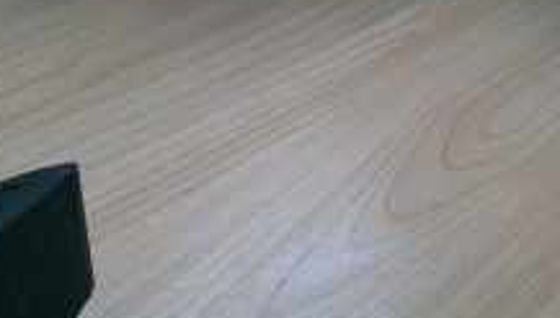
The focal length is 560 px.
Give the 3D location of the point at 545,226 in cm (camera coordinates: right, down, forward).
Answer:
(8.4, 2.1, 17.3)

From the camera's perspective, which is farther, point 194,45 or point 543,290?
point 194,45

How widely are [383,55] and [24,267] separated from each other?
205 millimetres

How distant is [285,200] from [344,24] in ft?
0.415

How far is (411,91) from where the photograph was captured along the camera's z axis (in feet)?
0.757

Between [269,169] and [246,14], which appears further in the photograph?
[246,14]

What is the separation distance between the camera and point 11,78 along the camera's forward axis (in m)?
0.234

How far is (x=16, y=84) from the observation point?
0.762 feet

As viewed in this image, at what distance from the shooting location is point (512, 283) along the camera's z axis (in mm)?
156

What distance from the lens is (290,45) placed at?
0.258 metres

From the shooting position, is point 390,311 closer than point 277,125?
Yes

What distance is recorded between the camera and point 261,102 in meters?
0.223

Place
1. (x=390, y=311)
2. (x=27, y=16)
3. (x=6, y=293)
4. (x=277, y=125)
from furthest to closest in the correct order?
(x=27, y=16) → (x=277, y=125) → (x=390, y=311) → (x=6, y=293)

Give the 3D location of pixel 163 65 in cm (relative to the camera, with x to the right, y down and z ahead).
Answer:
(-5.0, -4.0, 24.4)

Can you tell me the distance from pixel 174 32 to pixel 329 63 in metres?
0.077

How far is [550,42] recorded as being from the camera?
0.865 feet

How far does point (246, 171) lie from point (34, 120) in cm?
8.5

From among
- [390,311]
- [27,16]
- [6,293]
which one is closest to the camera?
[6,293]

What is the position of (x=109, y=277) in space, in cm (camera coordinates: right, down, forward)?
(-4.7, 3.3, 15.8)

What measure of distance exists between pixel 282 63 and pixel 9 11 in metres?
0.144

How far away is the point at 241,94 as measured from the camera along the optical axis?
227 millimetres

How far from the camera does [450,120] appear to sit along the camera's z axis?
21.5 cm
